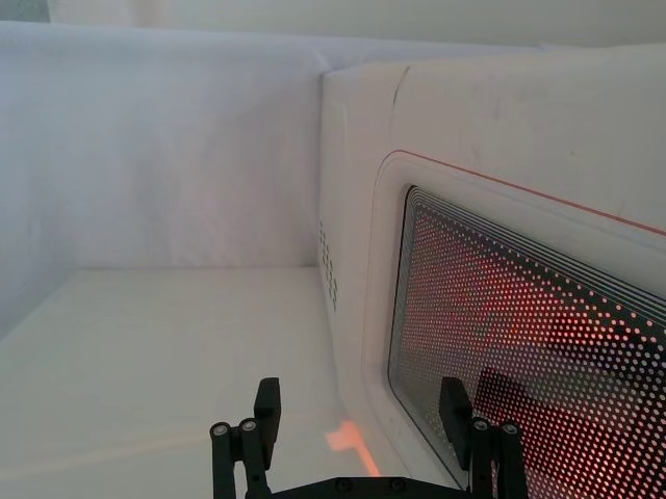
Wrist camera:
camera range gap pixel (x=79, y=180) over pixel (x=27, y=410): 18.1 centimetres.
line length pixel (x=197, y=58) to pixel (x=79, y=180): 21.1 centimetres.
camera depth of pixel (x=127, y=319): 44.7 centimetres.
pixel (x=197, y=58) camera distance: 46.9 centimetres.
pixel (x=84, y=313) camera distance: 45.3 centimetres.
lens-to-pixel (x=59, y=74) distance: 46.3 centimetres.
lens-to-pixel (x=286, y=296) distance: 50.8 centimetres.
